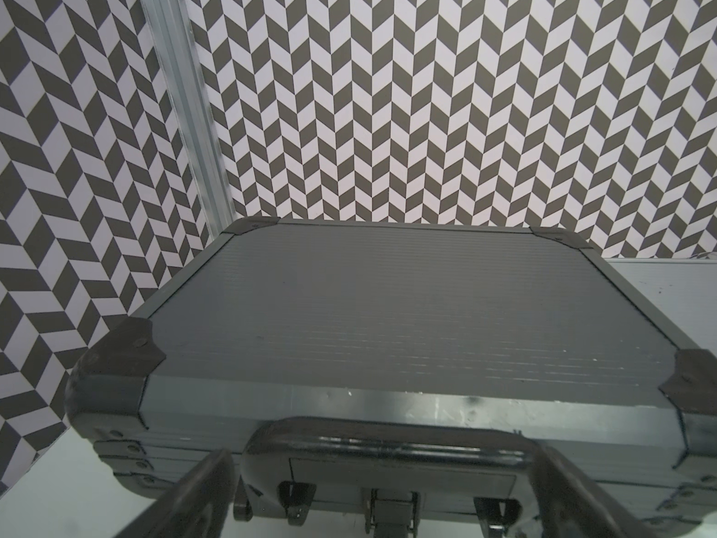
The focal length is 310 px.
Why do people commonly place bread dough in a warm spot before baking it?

Warmth helps the yeast become active so that the dough rises.

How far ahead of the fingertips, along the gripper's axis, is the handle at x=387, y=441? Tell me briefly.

Roughly 0.8 cm ahead of the tips.

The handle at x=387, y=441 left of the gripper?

No

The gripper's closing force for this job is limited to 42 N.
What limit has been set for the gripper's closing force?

42 N

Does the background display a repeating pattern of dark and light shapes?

Yes, the background displays a repeating pattern of dark and light shapes.

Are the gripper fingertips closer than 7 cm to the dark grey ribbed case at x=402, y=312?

No

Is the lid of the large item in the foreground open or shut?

The lid is shut.

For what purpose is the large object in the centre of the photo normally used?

It is normally used to store, protect and carry equipment or other belongings.

